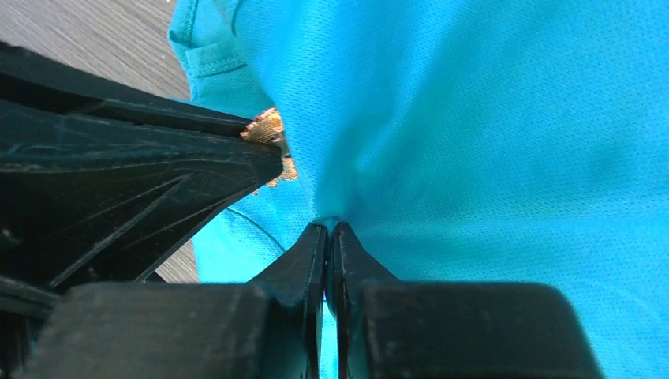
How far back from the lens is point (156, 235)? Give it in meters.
0.120 m from the camera.
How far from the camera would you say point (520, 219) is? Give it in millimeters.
Depth: 129 mm.
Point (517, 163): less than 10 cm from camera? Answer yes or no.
No.
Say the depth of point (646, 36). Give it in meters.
Around 0.103 m.
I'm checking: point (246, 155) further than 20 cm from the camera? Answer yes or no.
No.
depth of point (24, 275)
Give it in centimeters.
Somewhere near 8.5 cm.
